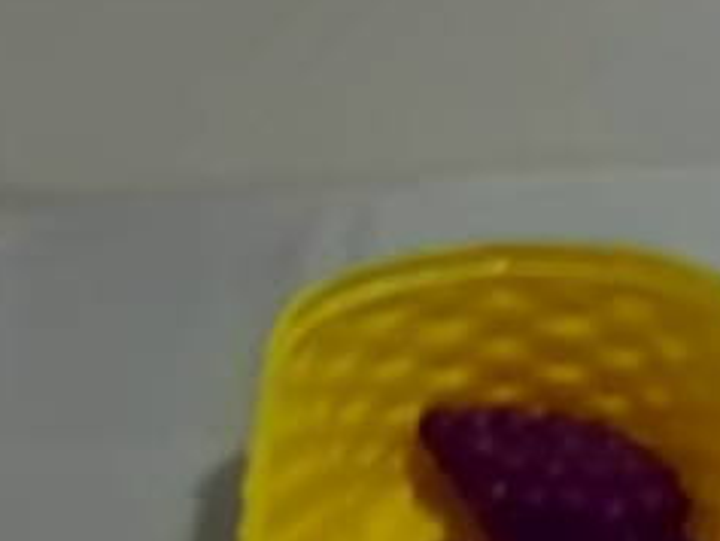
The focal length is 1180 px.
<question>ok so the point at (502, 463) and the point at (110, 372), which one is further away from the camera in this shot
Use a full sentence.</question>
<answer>Of the point at (502, 463) and the point at (110, 372), the one sitting further away is the point at (110, 372).</answer>
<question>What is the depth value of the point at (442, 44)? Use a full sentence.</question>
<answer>The point at (442, 44) has a depth from the camera of 0.659 m.</answer>
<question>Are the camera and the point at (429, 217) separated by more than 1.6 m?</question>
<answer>No.</answer>
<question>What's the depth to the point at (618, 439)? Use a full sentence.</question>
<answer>Seen from the camera, the point at (618, 439) lies at a depth of 0.448 m.</answer>
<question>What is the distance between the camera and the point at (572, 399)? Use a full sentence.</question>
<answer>The picture puts the point at (572, 399) at a depth of 0.478 m.</answer>
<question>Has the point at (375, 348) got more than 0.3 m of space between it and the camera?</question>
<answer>Yes.</answer>
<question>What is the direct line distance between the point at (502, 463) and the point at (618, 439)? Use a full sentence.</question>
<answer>Measured point to point, the point at (502, 463) and the point at (618, 439) are 0.046 m apart.</answer>
